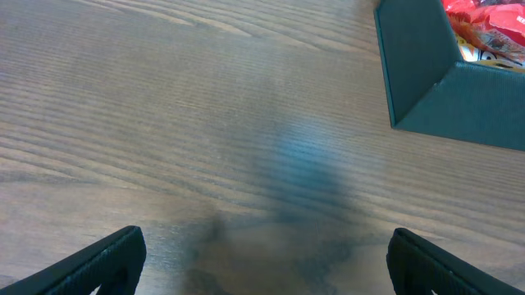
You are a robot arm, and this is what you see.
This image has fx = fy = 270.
Input: In the end effector frame, what up/down move lines me up with the box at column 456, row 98? I need it in centimetres.
Output: 1.9 cm up
Input: Quick one: is the box leftward of the tool tip? Answer yes or no.
Output: no
Input: how much further does the gripper need to advance to be level with the box
I need it in centimetres.
Output: roughly 12.1 cm
